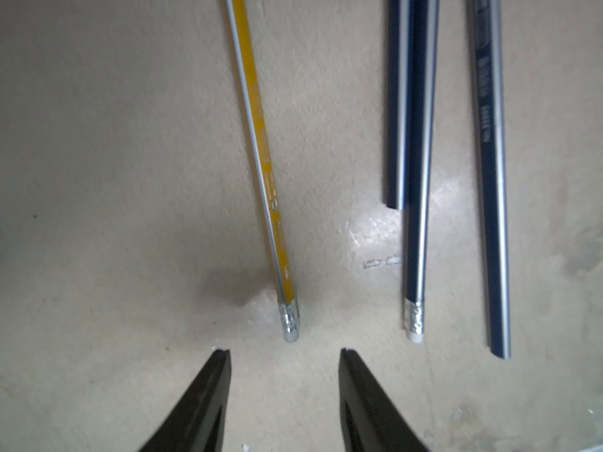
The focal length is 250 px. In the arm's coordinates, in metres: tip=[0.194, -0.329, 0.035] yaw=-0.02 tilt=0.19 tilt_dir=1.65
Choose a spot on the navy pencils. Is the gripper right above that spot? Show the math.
Navy pencils: pixel (489, 176)
Spot straight below the gripper: (291, 328)
Offset right in the image ≈ 0.072 m
Offset up in the image ≈ 0.063 m
Image right, in the arm's axes = (cos(yaw), sin(yaw)) = (cos(-0.02), sin(-0.02)) = (1.000, -0.020)
Image up, in the arm's axes = (-sin(yaw), cos(yaw)) = (0.020, 1.000)
Move = offset right · image right + offset up · image up = 0.072 · (1.000, -0.020) + 0.063 · (0.020, 1.000) = (0.073, 0.062) m
Goal = tip + move = (0.194, -0.329) + (0.073, 0.062) = (0.267, -0.267) m
Distance to move = √(0.073² + 0.062²) = 0.096 m
Lined up (within 0.02 m)? 0.096 ≥ 0.02, so no
